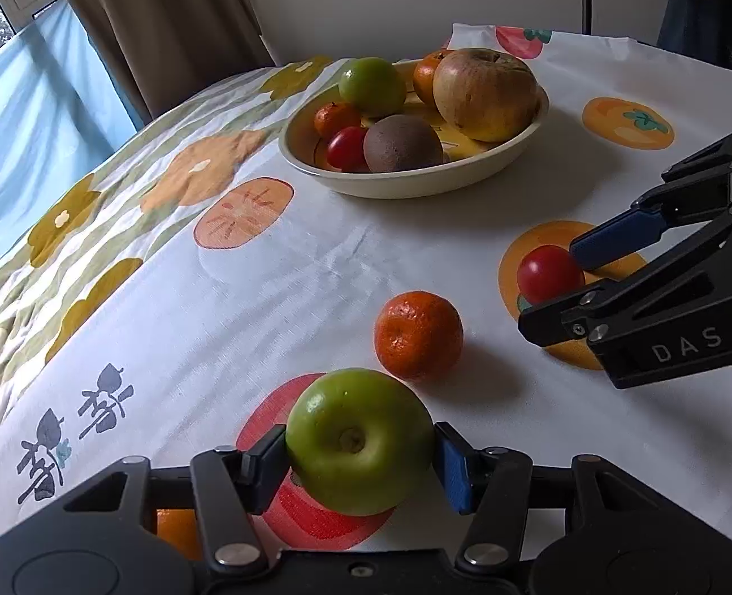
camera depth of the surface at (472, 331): 19.4 cm.
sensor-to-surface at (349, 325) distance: 21.4 cm.
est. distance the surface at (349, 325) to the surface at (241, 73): 136.2 cm.
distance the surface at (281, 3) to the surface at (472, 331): 138.1 cm.
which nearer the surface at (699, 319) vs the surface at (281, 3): The surface at (699, 319).
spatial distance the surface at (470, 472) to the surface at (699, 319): 7.1 cm.
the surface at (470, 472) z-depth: 10.1 cm.
